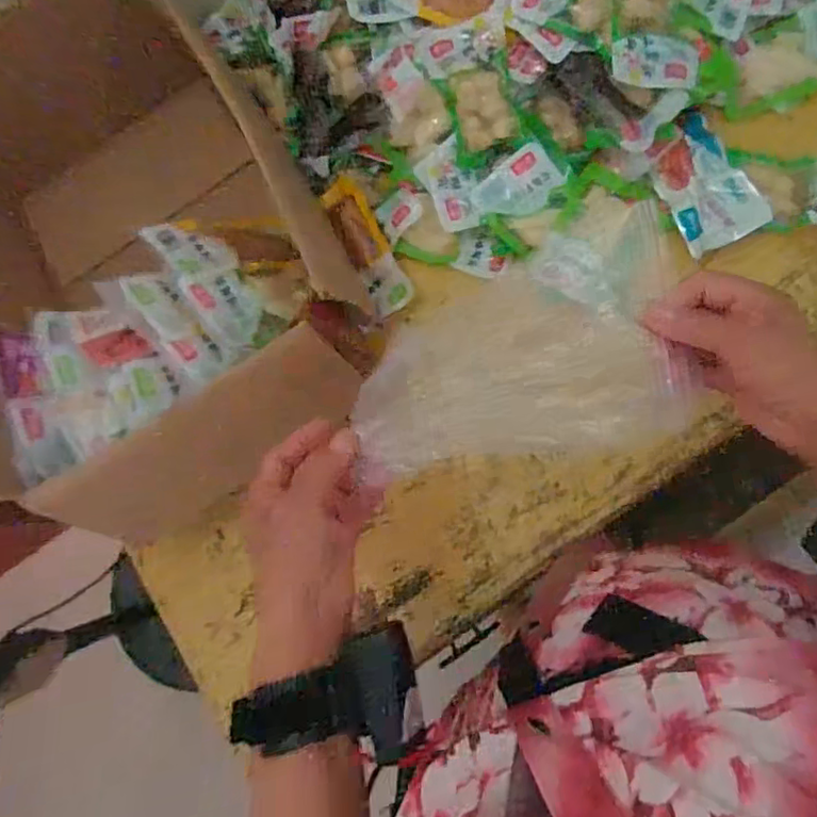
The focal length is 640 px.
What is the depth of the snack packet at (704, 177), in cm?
59.0
